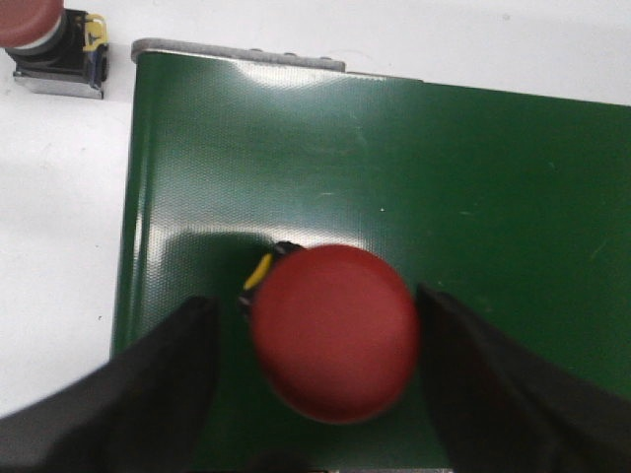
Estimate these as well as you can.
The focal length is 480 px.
Not the length, the width: how wide is the red button at pixel (336, 325)?
1.5in
How far off is the red button at pixel (336, 325) from whoever took this picture?
4.2in
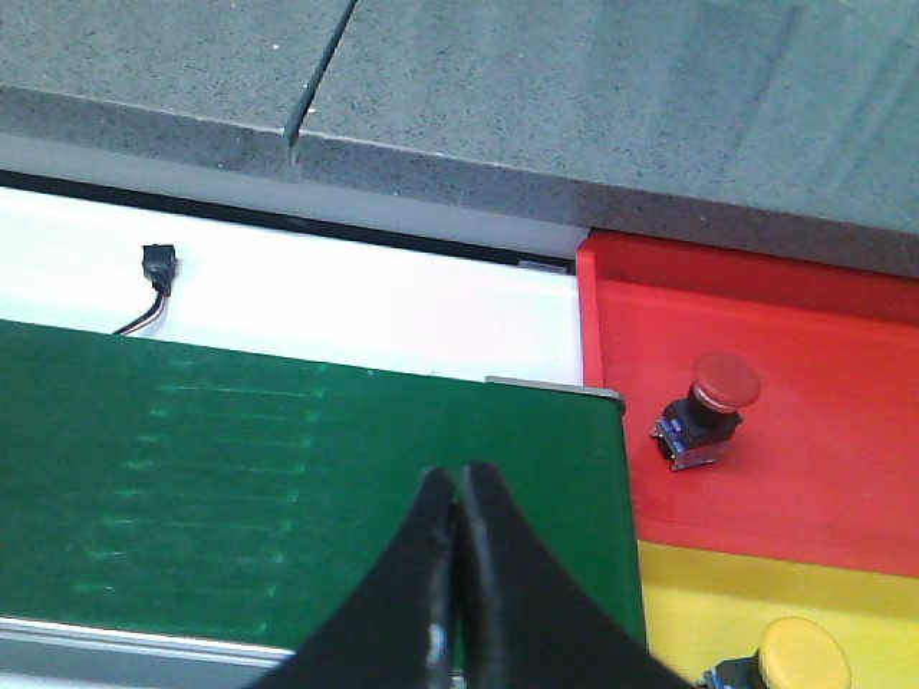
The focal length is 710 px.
How far off is the red tray at pixel (814, 481) from whoever took this picture?
17.8in
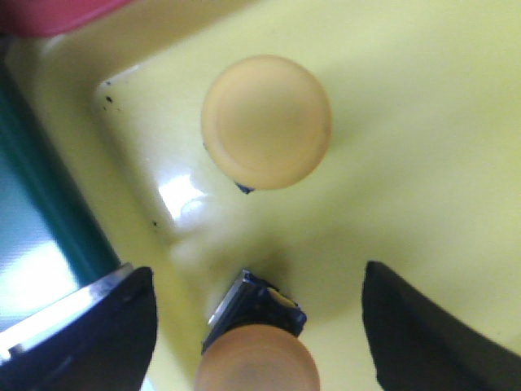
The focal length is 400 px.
How far off is the yellow button at pixel (266, 113) from whoever took this picture?
4.7in
